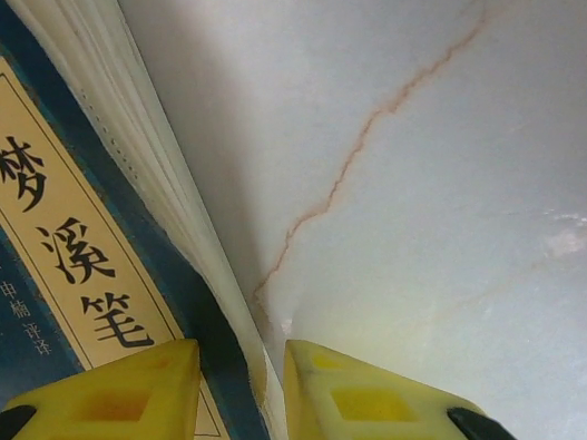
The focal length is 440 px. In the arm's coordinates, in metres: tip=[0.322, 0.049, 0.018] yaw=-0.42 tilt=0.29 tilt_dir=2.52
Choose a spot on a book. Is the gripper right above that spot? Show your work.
Book: at (51, 245)
Going straight down, the gripper lands at: (242, 360)
Offset right in the picture ≈ -0.038 m
Offset up in the picture ≈ 0.025 m
Picture right, in the arm's axes = (cos(yaw), sin(yaw)) = (cos(-0.42), sin(-0.42)) = (0.913, -0.408)
Picture up, in the arm's axes = (-sin(yaw), cos(yaw)) = (0.408, 0.913)
Move = offset right × picture right + offset up × picture up = -0.038 × (0.913, -0.408) + 0.025 × (0.408, 0.913) = (-0.024, 0.038) m
Goal = tip + move = (0.322, 0.049) + (-0.024, 0.038) = (0.298, 0.087) m
Length of the move = √((-0.024)² + 0.038²) = 0.045 m
Lined up (within 0.02 m)? 0.045 ≥ 0.02, so no
